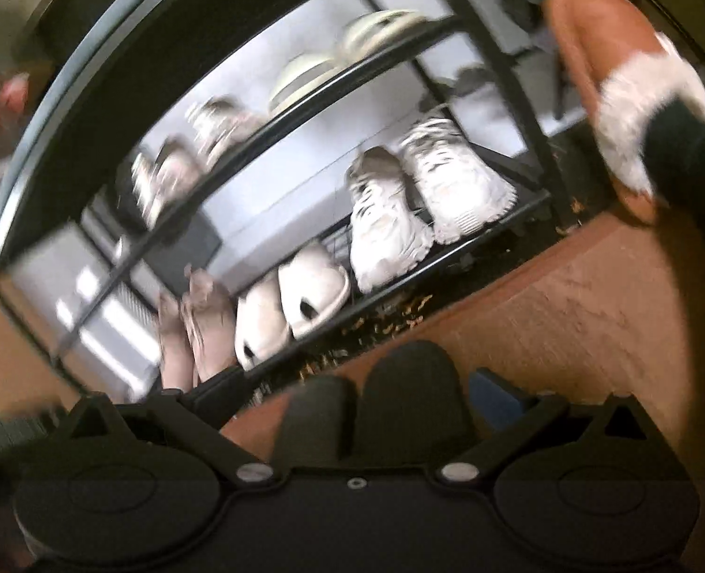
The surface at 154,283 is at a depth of 1.018 m.
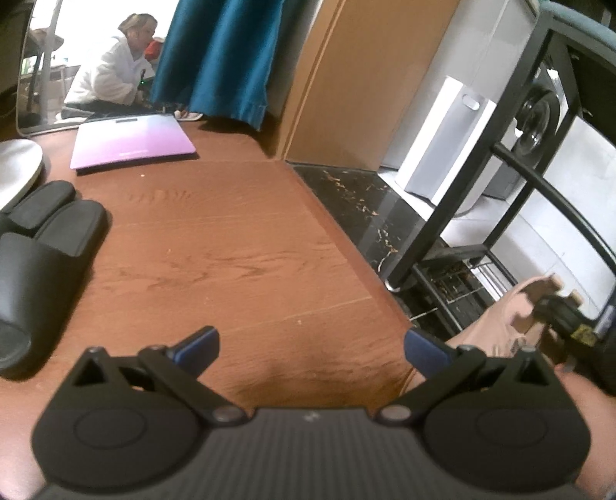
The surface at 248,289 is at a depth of 0.325 m.
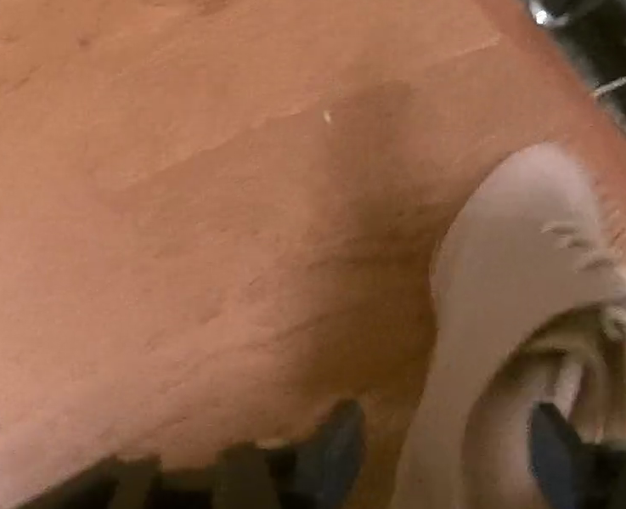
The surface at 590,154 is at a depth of 0.311 m.
